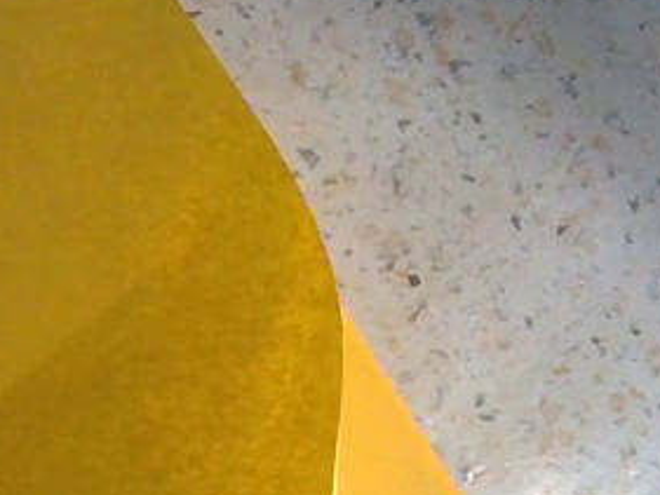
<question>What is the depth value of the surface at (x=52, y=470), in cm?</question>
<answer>About 12.5 centimeters.</answer>
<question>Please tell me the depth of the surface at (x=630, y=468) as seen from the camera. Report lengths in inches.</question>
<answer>About 6.2 inches.</answer>
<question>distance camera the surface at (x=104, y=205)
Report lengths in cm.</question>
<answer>About 13.4 centimeters.</answer>
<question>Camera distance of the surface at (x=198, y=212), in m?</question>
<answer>About 0.140 meters.</answer>
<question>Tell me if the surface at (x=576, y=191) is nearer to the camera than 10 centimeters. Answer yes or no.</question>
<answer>No.</answer>
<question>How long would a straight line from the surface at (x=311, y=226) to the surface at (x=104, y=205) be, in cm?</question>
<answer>About 3.2 centimeters.</answer>
